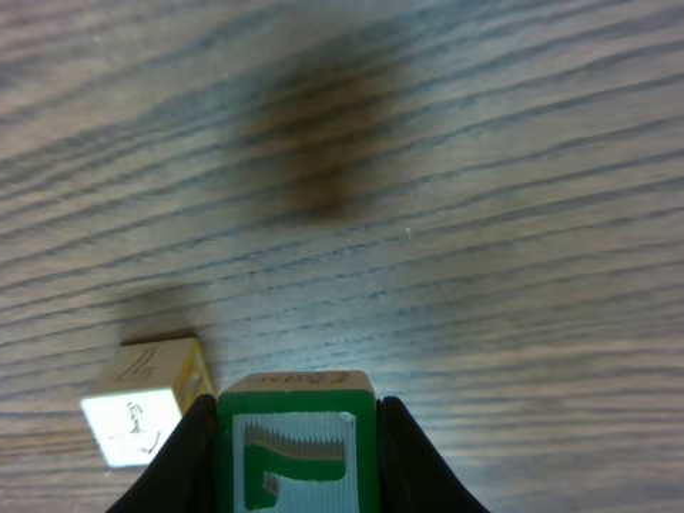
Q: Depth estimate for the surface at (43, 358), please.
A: Roughly 16.7 cm
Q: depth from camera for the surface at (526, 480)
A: Roughly 19.2 cm
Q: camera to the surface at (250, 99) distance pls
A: Roughly 13.1 cm
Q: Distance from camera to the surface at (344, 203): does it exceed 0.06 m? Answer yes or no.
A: Yes
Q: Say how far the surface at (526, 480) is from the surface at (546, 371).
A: Roughly 5.5 cm
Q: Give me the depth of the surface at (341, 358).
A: Roughly 16.8 cm
